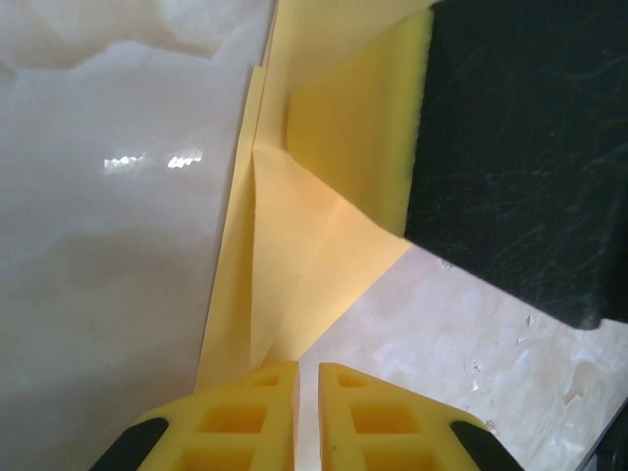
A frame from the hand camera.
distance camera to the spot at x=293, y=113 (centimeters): 8.8
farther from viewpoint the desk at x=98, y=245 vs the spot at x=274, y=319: spot at x=274, y=319
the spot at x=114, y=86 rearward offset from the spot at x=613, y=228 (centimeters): 2.1
